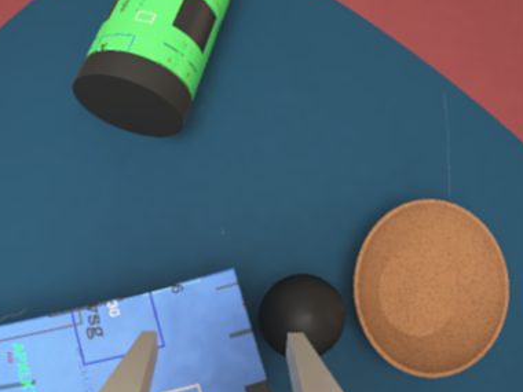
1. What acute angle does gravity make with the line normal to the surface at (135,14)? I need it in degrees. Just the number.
10
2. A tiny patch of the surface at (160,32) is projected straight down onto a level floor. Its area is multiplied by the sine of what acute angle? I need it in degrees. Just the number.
70
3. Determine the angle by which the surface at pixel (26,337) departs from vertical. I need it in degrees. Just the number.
90
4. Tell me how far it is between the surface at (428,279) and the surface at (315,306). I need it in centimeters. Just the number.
9
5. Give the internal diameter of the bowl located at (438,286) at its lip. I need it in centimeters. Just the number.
9
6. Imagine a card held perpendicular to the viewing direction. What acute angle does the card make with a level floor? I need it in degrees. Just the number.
19
